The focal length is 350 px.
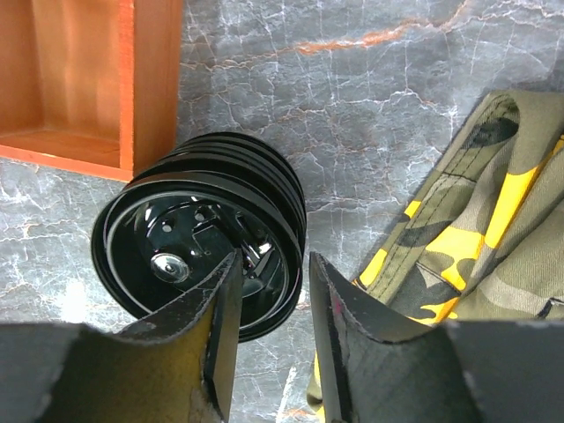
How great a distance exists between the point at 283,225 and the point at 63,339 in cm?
9.8

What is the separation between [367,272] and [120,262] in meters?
0.139

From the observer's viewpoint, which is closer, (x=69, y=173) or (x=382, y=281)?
(x=382, y=281)

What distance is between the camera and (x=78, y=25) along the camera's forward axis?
0.630 feet

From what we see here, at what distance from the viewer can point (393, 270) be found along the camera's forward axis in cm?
20.8

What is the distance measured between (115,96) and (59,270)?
147 millimetres

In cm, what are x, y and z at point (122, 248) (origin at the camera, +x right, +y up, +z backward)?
(-6.9, -1.6, -15.0)

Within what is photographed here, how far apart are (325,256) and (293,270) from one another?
87 mm

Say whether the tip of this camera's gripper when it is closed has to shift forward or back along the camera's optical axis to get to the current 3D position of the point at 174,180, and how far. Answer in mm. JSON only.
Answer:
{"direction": "back", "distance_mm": 24}

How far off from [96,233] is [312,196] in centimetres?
11.8

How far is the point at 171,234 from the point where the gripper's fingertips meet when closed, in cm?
4.7

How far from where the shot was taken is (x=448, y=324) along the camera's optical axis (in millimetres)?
35

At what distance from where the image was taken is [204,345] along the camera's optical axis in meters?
0.069

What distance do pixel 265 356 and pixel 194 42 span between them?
0.218 m

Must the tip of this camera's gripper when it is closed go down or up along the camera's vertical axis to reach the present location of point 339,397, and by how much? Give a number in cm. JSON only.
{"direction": "down", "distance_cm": 1.8}

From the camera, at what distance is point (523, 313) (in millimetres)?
177

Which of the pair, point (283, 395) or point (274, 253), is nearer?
point (274, 253)

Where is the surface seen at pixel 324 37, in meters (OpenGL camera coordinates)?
(0.023, 0.091, -0.178)

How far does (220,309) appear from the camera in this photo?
0.290ft

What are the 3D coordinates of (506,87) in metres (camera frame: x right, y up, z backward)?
(0.114, 0.063, -0.173)

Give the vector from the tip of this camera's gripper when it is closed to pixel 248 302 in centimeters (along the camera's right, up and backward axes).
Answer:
(-1.3, -2.1, -0.9)

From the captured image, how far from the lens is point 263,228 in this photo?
0.421 feet

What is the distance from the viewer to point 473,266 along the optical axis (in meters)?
0.199

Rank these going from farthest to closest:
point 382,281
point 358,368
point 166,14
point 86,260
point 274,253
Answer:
point 86,260
point 382,281
point 166,14
point 274,253
point 358,368

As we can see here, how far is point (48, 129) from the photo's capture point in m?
0.215

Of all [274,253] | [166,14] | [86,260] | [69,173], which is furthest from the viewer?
[86,260]

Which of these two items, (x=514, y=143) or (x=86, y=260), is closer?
(x=514, y=143)
